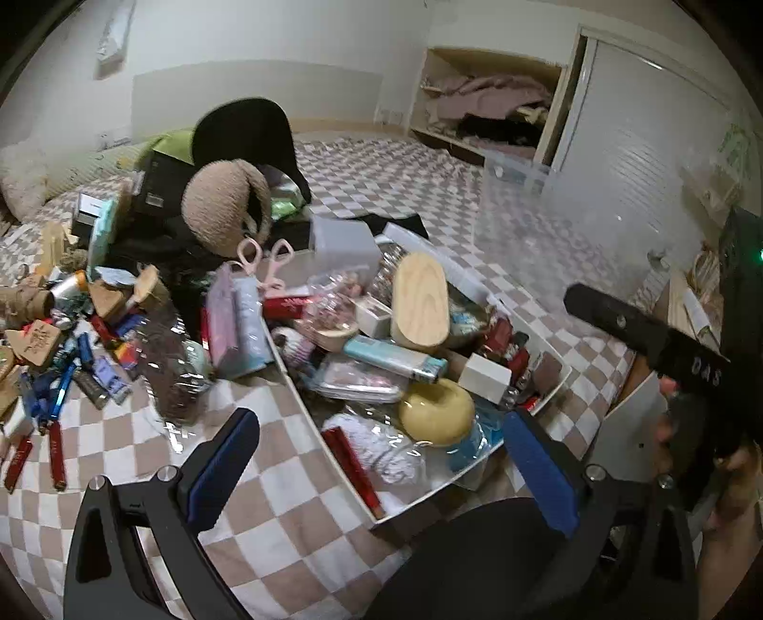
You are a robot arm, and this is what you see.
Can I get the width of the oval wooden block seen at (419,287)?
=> 0.046m.
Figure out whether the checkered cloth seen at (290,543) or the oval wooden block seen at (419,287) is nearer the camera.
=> The checkered cloth.
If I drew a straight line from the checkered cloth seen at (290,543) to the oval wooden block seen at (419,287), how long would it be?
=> 0.227m.
